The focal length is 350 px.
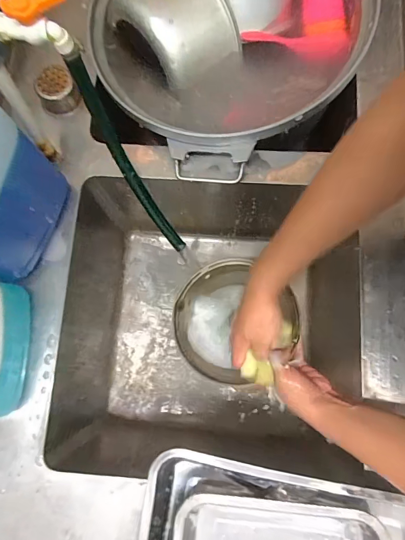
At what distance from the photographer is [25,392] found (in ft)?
1.72

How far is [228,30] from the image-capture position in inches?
21.87

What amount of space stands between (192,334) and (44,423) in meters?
0.26

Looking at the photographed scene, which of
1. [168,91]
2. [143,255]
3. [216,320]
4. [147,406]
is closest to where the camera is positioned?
[168,91]

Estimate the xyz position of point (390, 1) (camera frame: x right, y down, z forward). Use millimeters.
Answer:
(319, -455, 592)

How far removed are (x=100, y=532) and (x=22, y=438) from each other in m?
0.17

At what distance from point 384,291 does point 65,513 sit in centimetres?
55.4

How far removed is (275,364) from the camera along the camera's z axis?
19.54 inches

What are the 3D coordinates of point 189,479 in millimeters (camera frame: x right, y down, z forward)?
(-17, 292, 486)

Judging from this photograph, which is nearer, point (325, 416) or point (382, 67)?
point (325, 416)

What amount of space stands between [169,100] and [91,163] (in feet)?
0.55

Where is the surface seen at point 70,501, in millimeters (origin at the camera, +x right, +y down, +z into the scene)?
(-183, 321, 485)

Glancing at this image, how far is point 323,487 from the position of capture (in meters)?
0.43

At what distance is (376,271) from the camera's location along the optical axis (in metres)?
0.52

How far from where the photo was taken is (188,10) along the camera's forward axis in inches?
20.67

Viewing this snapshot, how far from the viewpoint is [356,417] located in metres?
0.45

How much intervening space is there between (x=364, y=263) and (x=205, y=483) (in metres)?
0.39

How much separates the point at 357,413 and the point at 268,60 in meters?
0.56

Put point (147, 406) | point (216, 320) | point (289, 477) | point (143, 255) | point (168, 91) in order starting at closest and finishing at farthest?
point (289, 477) < point (168, 91) < point (216, 320) < point (147, 406) < point (143, 255)

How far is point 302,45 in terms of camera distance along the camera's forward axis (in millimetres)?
590

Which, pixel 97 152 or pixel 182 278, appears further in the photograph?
pixel 182 278

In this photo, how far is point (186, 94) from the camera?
562mm

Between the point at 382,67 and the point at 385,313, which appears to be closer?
the point at 385,313
